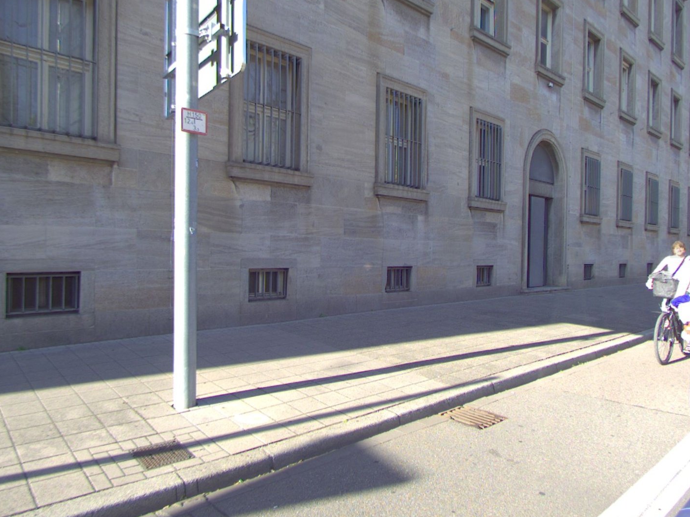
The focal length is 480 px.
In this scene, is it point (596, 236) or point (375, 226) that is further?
point (596, 236)

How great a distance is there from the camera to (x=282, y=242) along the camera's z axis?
8.29 meters

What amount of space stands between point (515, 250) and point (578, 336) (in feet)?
18.9

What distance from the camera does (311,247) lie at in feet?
28.6

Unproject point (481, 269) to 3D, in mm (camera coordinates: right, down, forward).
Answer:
(3578, 274, 12865)

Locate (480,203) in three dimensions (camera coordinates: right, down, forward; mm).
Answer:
(3381, -1339, 12217)

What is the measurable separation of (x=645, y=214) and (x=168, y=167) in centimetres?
2053

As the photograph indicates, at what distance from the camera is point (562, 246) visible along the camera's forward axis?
15.8 m

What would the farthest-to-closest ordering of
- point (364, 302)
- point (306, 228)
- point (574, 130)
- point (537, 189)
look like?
point (574, 130), point (537, 189), point (364, 302), point (306, 228)

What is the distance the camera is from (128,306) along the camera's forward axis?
6.56 meters

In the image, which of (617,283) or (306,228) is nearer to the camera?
(306,228)

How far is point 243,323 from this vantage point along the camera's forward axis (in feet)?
25.5

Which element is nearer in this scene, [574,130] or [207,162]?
[207,162]

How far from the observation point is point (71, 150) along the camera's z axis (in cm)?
592

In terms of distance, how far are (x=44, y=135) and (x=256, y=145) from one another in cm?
336

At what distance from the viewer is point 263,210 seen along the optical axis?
800 cm

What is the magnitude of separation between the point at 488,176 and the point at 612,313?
4.52m

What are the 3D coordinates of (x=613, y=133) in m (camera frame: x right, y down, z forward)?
(9.95, -4.48, 18.23)

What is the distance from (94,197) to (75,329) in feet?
5.49

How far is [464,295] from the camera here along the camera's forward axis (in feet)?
39.4

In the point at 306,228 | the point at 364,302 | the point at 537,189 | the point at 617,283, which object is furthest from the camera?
the point at 617,283

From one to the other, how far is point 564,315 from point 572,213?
6897 millimetres

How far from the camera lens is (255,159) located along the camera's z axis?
26.0 ft
